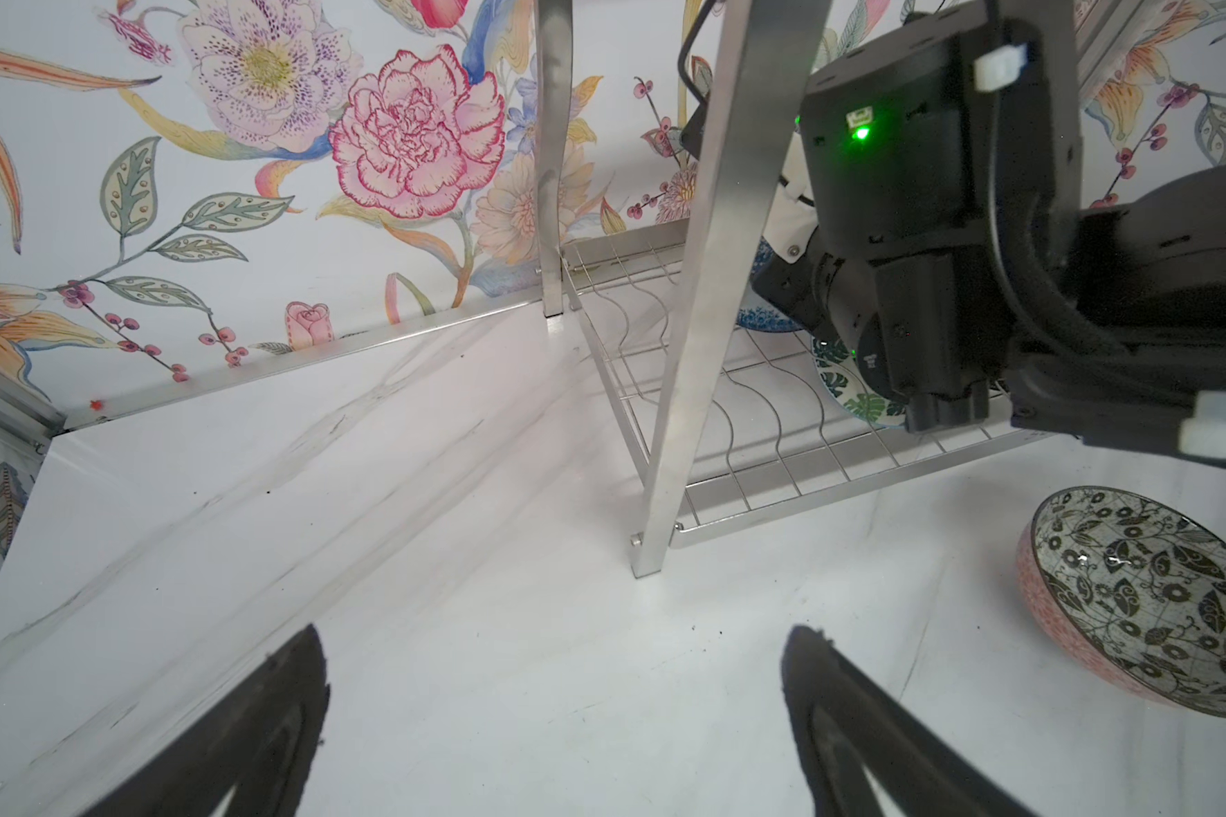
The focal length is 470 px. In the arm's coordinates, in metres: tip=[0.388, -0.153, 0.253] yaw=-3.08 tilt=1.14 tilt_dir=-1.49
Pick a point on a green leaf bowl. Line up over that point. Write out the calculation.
Green leaf bowl: at (846, 389)
Where the gripper would land: (576, 747)
Gap right in the image ≈ 0.232 m
Gap up in the image ≈ 0.217 m
Image right, in the arm's axes = (cos(yaw), sin(yaw)) = (cos(-3.08), sin(-3.08)) = (-0.998, -0.062)
Image up, in the arm's axes = (-sin(yaw), cos(yaw)) = (0.062, -0.998)
Move = gap right × image right + gap up × image up = 0.232 × (-0.998, -0.062) + 0.217 × (0.062, -0.998) = (-0.218, -0.231) m
Target = tip + move = (0.388, -0.153) + (-0.218, -0.231) = (0.170, -0.384) m
Length of the move = √((-0.218)² + (-0.231)²) = 0.318 m
Lined up before the move (within 0.02 m)? 0.318 ≥ 0.02, so no
